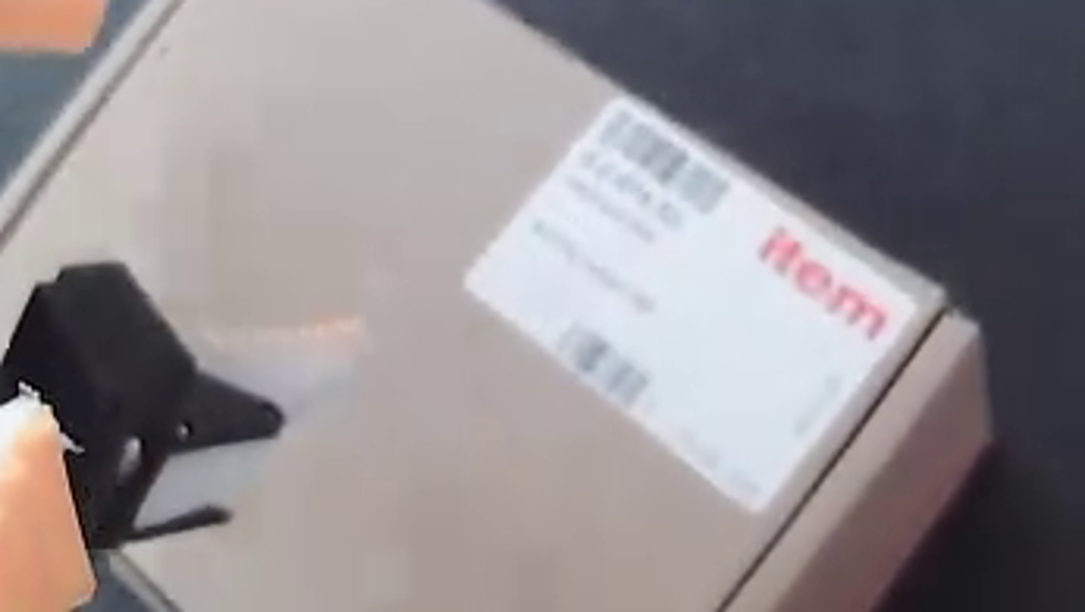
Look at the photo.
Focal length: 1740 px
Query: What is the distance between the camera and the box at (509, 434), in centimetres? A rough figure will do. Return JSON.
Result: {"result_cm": 29}
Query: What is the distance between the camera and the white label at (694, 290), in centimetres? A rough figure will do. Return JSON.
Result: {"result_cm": 29}
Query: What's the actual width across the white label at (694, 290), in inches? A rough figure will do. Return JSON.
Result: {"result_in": 2}
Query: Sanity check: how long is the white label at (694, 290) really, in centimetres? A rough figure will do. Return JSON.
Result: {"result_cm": 7}
